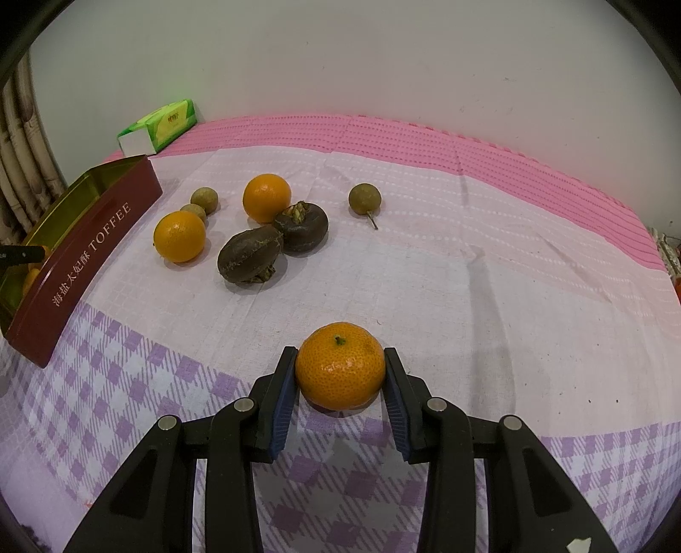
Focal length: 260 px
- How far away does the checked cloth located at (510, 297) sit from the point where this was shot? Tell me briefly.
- Its depth is about 148mm.
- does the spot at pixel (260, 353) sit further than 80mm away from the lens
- Yes
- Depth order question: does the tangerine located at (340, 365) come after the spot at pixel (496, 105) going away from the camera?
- No
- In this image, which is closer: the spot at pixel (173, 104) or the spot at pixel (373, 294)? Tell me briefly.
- The spot at pixel (373, 294), I think.
